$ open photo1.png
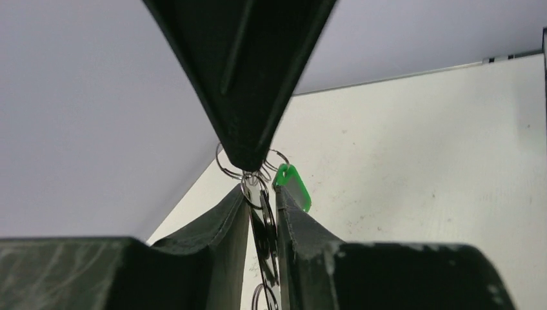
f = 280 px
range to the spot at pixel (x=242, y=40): 94 mm
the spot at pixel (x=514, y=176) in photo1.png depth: 359 mm
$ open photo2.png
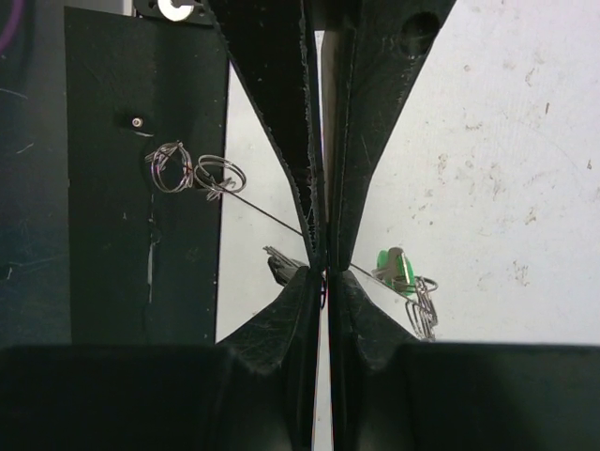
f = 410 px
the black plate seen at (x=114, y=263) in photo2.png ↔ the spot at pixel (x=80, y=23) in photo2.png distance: 209 mm
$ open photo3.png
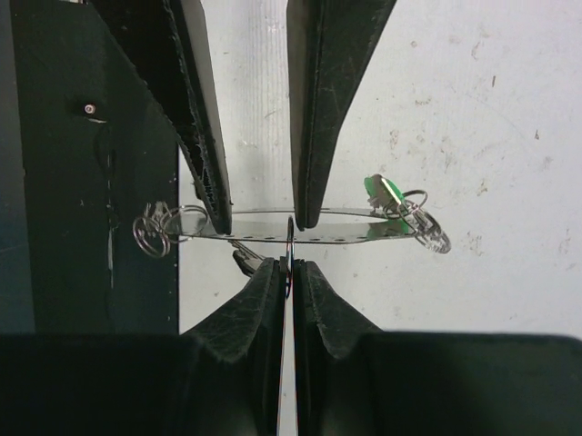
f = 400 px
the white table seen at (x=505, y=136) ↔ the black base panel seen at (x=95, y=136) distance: 446 mm
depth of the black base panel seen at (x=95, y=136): 360 mm
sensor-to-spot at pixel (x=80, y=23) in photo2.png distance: 353 mm
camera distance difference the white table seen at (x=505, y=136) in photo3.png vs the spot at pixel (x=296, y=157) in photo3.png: 351 mm
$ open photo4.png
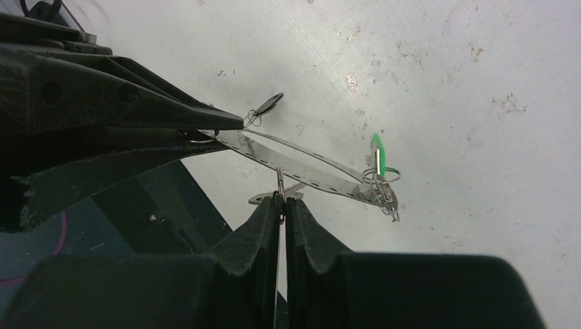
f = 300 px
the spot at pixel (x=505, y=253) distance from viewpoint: 351 mm
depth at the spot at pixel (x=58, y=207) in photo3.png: 364 mm
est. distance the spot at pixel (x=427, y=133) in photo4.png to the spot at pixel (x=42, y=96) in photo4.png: 341 mm
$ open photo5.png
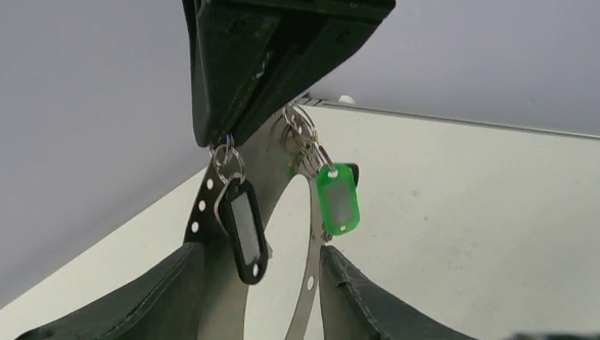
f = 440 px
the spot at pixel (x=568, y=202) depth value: 502 mm
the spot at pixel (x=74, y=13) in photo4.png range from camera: 359 mm
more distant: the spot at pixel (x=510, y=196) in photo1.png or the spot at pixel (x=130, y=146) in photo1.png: the spot at pixel (x=130, y=146) in photo1.png
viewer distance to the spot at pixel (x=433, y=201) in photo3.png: 458 mm
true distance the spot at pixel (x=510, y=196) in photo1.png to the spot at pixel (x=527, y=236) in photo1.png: 57 mm
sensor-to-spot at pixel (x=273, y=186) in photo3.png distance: 410 mm
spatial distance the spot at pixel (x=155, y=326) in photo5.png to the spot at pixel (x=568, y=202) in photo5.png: 528 mm
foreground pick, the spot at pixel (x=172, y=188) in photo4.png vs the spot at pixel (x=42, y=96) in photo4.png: the spot at pixel (x=42, y=96) in photo4.png
